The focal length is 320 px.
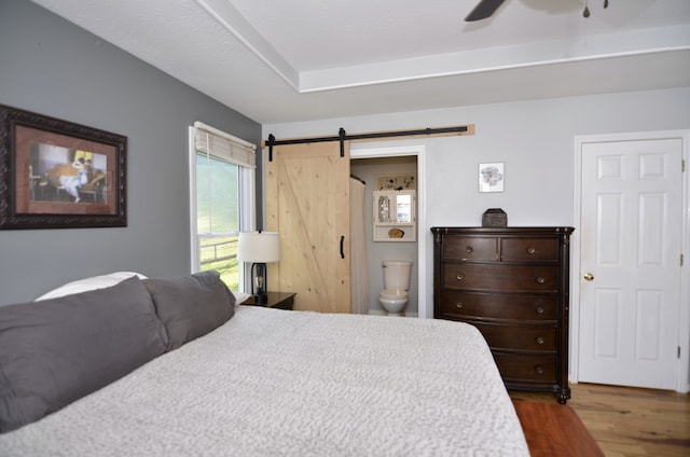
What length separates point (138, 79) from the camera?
2027mm

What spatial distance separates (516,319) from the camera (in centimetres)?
256

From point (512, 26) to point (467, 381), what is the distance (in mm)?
2082

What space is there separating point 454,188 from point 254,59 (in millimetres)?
2010

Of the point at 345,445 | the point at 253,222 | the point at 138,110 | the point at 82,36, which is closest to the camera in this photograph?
the point at 345,445

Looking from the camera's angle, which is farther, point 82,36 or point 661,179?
point 661,179

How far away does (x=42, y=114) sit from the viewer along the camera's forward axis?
1532 mm

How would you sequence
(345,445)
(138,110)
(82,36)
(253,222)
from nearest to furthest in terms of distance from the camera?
(345,445)
(82,36)
(138,110)
(253,222)

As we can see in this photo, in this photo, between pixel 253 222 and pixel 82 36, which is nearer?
pixel 82 36

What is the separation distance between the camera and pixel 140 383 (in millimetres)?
1147

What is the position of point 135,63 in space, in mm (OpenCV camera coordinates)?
(-1301, -1026, 2002)

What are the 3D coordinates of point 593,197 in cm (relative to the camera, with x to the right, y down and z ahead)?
(215, -27, 280)

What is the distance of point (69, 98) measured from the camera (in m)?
1.65

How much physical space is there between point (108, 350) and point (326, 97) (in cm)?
232

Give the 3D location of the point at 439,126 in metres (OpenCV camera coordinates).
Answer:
(0.90, -0.97, 3.08)

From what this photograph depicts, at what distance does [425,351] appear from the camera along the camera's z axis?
1438mm

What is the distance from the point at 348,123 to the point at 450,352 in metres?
2.53

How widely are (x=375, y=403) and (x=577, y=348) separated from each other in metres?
2.73

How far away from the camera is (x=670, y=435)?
83.0 inches

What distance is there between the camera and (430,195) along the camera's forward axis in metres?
3.10

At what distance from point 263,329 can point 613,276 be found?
2944mm

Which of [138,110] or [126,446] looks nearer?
[126,446]

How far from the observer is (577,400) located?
256cm
